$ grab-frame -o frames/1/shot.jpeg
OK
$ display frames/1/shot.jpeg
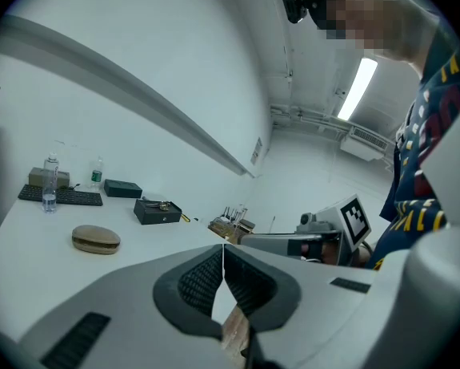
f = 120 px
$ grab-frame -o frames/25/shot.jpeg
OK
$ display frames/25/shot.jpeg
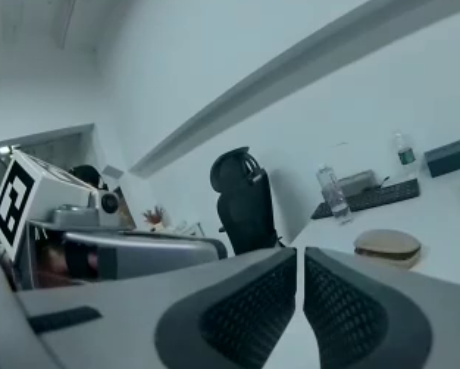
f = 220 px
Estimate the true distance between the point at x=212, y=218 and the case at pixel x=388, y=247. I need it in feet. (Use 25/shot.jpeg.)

5.3

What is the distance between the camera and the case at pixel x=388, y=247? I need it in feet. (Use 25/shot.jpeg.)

1.2

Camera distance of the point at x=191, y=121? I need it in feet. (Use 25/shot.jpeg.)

5.0

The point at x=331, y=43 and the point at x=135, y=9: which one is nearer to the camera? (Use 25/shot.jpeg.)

point at x=331, y=43

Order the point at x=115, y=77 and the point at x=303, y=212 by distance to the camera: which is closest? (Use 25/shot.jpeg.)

point at x=303, y=212

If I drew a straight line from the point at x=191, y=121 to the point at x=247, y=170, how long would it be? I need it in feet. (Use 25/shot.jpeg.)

2.2

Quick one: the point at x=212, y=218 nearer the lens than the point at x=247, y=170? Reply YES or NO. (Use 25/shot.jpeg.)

NO.

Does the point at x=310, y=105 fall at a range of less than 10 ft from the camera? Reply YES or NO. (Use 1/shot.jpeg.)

YES.

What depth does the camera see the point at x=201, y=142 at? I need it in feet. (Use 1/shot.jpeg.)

4.2

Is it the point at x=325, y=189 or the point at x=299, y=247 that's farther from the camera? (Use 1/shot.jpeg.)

point at x=325, y=189

